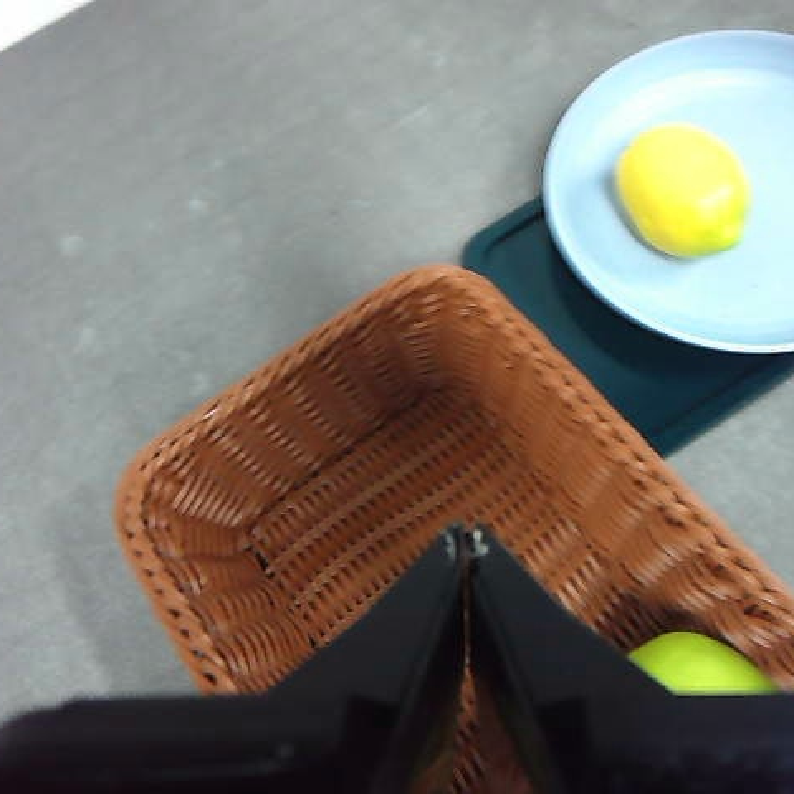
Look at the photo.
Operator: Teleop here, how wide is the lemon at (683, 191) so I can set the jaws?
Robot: Something like 6.9 cm.
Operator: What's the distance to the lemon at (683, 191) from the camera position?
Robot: Its depth is about 37.7 cm.
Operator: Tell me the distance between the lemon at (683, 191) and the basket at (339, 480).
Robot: Around 22.6 cm.
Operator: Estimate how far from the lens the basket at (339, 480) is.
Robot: Somewhere near 38.0 cm.
